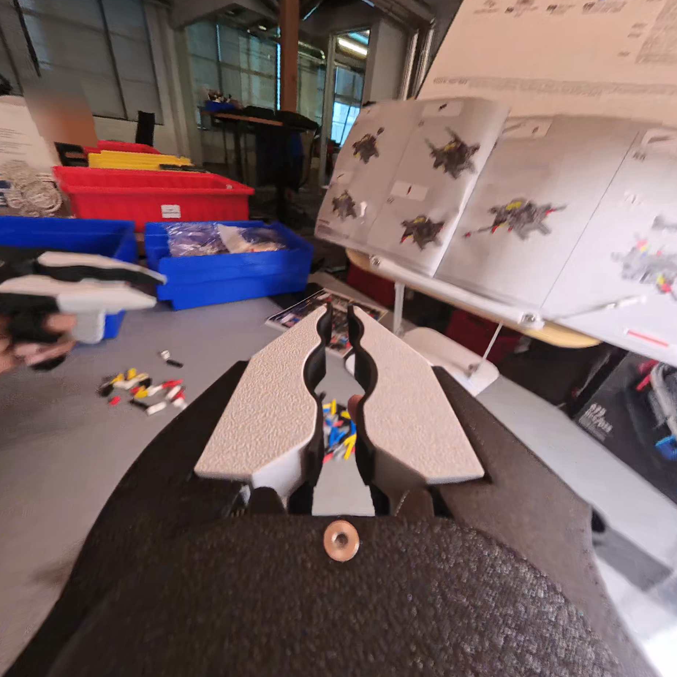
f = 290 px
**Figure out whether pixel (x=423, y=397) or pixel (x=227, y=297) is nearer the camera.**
Pixel (x=423, y=397)

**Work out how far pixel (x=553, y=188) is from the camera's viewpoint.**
28.8 cm

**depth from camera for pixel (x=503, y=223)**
31.1 cm

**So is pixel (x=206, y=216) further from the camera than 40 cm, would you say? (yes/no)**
Yes

